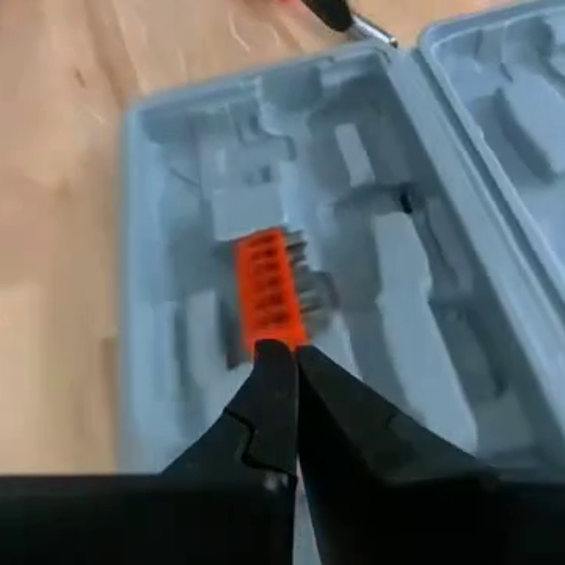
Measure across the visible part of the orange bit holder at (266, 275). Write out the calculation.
Physical span ~ 1.9 cm
Edge pixels: (239, 297), (294, 286)
Apparent span = sqrt((294 - 239)**2 + (297 - 286)**2) = 56 px
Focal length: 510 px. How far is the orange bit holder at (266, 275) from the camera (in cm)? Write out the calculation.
Distance from the camera = focal length * physical span / apparent span = 510 * 1.9 / 56 = 17.3 cm
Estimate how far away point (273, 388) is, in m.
0.082
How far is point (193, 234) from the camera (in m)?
0.208
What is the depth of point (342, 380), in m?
0.086
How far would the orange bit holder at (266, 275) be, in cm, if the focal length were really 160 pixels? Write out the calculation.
Distance from the camera = focal length * physical span / apparent span = 160 * 1.9 / 56 = 5.4 cm
